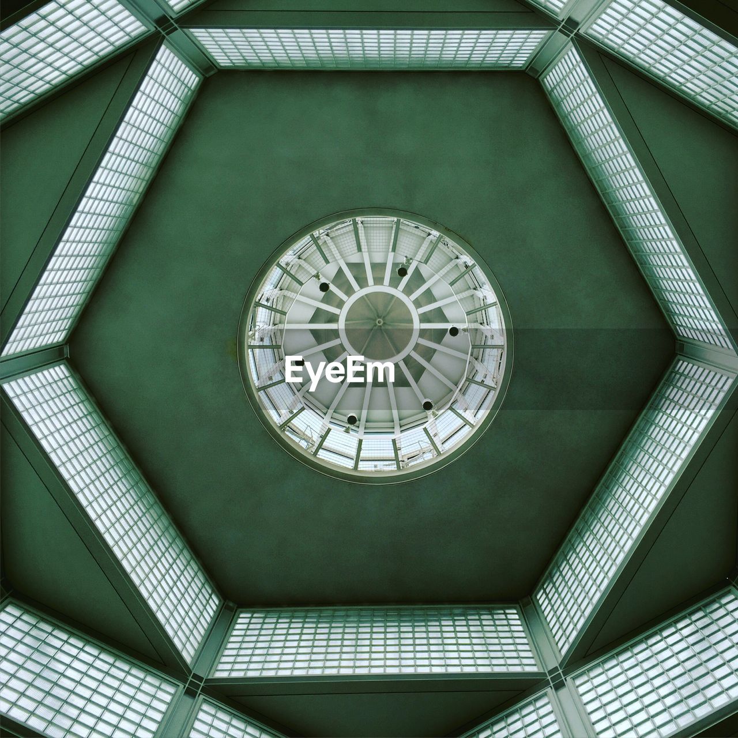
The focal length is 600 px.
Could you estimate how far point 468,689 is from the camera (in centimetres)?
1408

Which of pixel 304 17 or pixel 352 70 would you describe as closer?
pixel 304 17

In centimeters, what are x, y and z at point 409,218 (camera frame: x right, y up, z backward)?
(104, 390, -1556)

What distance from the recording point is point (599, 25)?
37.5ft

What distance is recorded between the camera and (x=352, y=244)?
18.2 m

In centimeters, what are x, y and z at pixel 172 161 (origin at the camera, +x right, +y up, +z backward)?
(-475, 500, -1449)

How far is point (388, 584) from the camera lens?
17.4 metres

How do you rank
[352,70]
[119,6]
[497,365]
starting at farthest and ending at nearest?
[497,365] → [352,70] → [119,6]

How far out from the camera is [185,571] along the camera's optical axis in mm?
16391

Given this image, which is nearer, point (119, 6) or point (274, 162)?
point (119, 6)

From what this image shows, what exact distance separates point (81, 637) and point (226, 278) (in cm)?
911

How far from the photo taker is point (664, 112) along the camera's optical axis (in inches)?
457

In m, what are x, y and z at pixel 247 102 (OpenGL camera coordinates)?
(-2.86, 6.26, -14.10)

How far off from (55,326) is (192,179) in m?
4.77

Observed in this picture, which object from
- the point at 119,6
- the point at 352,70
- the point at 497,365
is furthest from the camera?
the point at 497,365

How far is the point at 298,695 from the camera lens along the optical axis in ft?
46.5

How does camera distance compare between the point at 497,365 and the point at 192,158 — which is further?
the point at 497,365

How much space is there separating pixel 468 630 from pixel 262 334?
10.2 m

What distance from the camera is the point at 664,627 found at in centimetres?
1343

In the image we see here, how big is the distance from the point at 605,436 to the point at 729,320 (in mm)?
5361

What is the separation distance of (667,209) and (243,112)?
9.58 m

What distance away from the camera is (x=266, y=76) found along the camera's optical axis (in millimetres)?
13930

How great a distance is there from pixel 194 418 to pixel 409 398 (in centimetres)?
727
